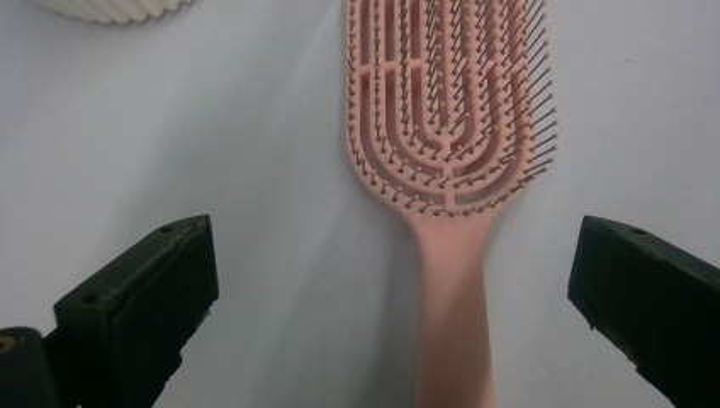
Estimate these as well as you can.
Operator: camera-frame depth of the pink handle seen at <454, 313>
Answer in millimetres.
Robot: Approximately 115mm.
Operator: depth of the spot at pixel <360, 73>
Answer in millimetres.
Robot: Approximately 142mm.
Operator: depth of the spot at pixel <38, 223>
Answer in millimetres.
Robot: Approximately 152mm.
